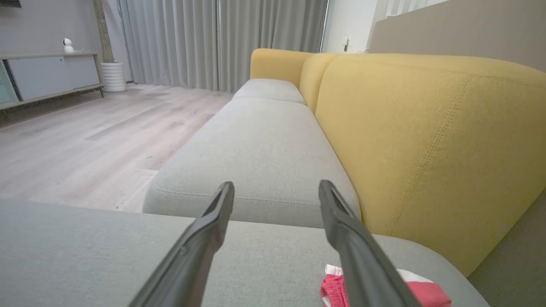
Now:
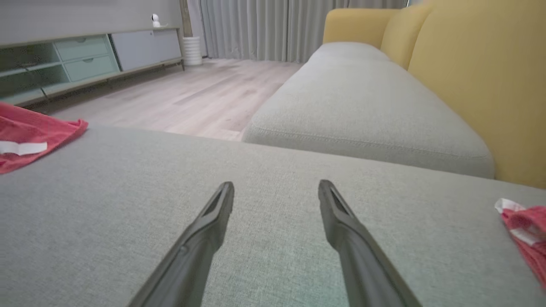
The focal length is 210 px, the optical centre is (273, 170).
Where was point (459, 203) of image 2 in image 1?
[297, 270]
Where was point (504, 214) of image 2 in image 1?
[324, 279]
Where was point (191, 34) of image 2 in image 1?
[112, 59]
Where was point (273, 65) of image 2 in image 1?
[204, 94]
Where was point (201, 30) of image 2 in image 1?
[125, 55]
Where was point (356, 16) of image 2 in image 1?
[277, 56]
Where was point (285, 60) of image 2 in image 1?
[217, 89]
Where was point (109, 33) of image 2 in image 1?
[5, 59]
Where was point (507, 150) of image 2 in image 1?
[366, 197]
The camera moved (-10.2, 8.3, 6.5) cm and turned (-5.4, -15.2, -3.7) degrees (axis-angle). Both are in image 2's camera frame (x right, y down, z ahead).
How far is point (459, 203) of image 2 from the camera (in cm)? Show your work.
Match in image 1: (297, 270)
Lens distortion: too large to triangulate
Depth ≈ 22.5 cm
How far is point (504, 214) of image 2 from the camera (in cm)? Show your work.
Match in image 1: (324, 279)
Lens distortion: too large to triangulate
Depth ≈ 20.2 cm
